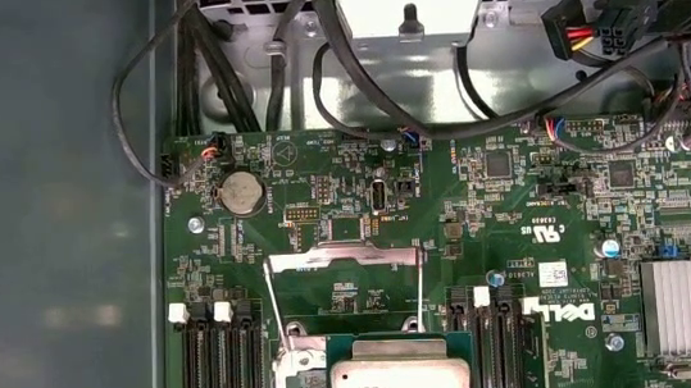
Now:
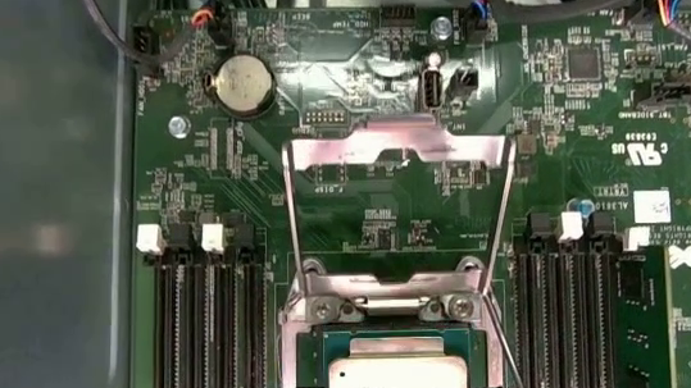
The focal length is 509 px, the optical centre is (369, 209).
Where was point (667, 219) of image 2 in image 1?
[565, 283]
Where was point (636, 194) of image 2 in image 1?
[540, 264]
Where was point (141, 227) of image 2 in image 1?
[171, 305]
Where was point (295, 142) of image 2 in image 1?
[272, 257]
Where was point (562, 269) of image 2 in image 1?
[481, 325]
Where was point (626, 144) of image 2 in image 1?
[532, 226]
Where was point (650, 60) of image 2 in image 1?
[550, 160]
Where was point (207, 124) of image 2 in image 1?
[216, 222]
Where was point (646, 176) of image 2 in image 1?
[548, 250]
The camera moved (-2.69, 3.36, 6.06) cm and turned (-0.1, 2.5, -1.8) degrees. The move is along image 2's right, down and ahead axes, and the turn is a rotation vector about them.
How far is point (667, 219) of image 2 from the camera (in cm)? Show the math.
Same point in image 1: (565, 283)
Lens distortion: small
With the camera's turn undone = (565, 283) rotated by (0.1, -2.5, 1.8) degrees = (538, 287)
Disparity in x = 538 - 667 = -129 px
Pixels from centre = 538 - 369 = 169 px
Depth = (focal length * move right - pixels from centre * move ahead) / disparity = (509 * (-2.69) - 169 * 6.06) / (-129) = (-1369.21 - 1024.14) / (-129) = -2393.35 / (-129) = 18.6 cm
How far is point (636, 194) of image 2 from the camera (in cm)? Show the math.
Same point in image 1: (540, 264)
Lens distortion: small
With the camera's turn undone = (540, 264) rotated by (0.1, -2.5, 1.8) degrees = (514, 267)
Disparity in x = 514 - 636 = -122 px
Pixels from centre = 514 - 369 = 145 px
Depth = (focal length * move right - pixels from centre * move ahead) / disparity = (509 * (-2.69) - 145 * 6.06) / (-122) = (-1369.21 - 878.7) / (-122) = -2247.91 / (-122) = 18.4 cm
